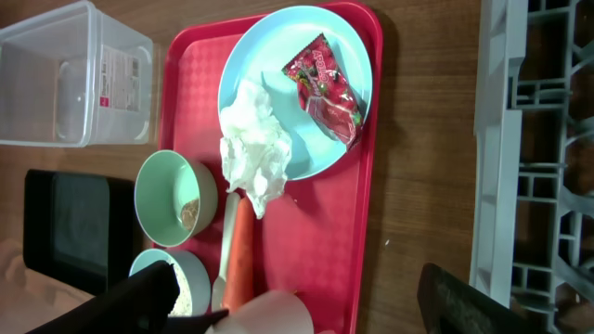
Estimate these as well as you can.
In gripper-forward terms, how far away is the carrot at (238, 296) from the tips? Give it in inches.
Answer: The carrot at (238, 296) is 6.9 in ahead.
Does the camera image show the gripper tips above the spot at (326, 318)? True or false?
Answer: True.
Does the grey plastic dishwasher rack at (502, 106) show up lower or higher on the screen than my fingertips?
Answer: The grey plastic dishwasher rack at (502, 106) is higher in the image.
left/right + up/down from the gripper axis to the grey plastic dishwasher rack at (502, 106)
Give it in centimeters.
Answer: To line the gripper up with the grey plastic dishwasher rack at (502, 106) in its own frame, it should move 11.6 cm to the right and 3.3 cm up.
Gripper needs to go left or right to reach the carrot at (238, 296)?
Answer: Left.
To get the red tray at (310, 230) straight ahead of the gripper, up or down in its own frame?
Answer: For pointing at the red tray at (310, 230), the required vertical shift in the gripper frame is down.
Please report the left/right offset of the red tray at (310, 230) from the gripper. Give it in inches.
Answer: 0.6 in to the right, approximately.
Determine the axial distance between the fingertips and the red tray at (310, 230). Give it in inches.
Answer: Close to 7.8 in.
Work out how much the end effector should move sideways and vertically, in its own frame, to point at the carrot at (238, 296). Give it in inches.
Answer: To line the gripper up with the carrot at (238, 296) in its own frame, it should move 2.5 in to the left and 8.0 in down.
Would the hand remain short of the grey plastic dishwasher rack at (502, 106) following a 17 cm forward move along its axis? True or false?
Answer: False.
